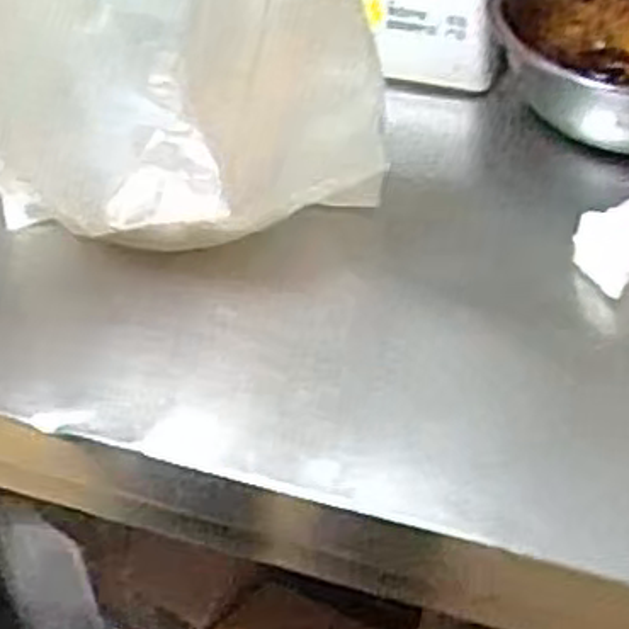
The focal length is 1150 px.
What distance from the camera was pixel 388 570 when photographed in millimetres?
491

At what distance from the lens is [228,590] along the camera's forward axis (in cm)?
81.9

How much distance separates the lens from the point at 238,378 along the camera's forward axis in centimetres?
53.2

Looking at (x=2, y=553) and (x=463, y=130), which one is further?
(x=2, y=553)

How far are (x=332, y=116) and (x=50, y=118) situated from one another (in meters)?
0.127

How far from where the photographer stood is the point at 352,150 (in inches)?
21.50

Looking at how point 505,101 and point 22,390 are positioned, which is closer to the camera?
point 22,390

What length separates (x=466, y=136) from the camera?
69.7 cm

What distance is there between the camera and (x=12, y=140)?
0.547 metres

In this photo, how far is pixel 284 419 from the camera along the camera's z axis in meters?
0.507

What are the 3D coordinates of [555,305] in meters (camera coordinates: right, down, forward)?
(0.119, -0.005, 0.568)

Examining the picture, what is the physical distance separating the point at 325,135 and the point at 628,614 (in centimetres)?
24.8

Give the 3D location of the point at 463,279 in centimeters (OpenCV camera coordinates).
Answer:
(7.6, -1.8, 58.5)

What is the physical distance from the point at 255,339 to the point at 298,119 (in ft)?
0.353

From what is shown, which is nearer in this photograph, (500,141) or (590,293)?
(590,293)

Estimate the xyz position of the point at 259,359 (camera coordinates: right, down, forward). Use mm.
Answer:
(-26, 21, 542)

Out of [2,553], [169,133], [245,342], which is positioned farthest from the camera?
[2,553]

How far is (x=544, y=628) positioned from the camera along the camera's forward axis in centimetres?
48.3

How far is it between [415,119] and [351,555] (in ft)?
1.040

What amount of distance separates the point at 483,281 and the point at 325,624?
0.336 metres

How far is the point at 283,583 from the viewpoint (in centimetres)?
82.1

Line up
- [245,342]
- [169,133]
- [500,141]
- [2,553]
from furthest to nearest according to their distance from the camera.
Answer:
[2,553]
[500,141]
[245,342]
[169,133]

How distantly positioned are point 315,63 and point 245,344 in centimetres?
13.7
